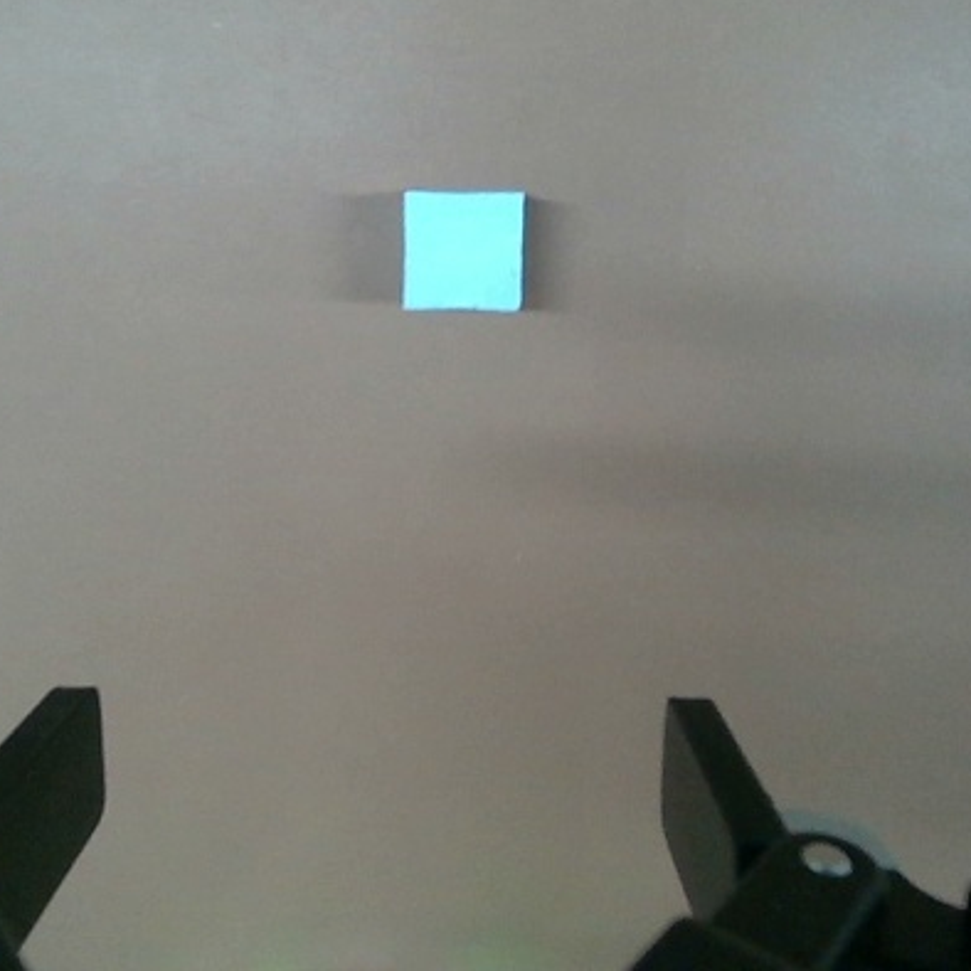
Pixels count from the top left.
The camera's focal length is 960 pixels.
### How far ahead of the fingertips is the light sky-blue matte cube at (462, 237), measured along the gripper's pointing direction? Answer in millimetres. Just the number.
320

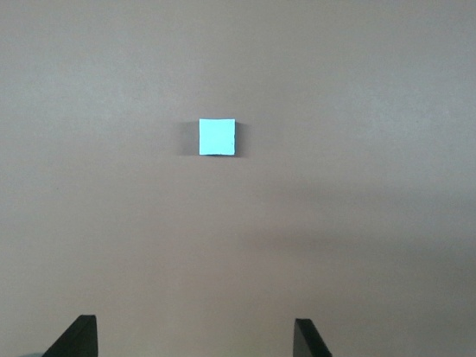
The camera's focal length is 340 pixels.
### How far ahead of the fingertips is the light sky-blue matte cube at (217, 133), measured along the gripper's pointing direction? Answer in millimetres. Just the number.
411

